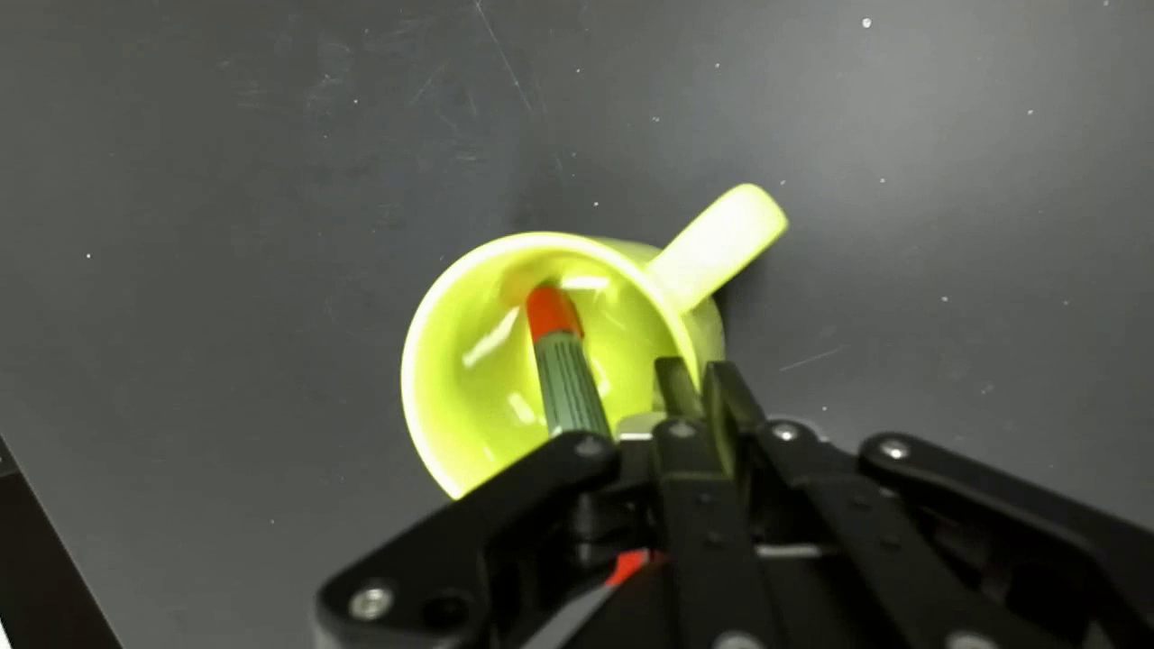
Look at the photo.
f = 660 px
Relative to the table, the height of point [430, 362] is 9.2 centimetres.
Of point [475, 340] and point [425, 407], point [425, 407] is higher.
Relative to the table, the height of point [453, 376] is 8.1 centimetres.
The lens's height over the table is 26.3 centimetres.
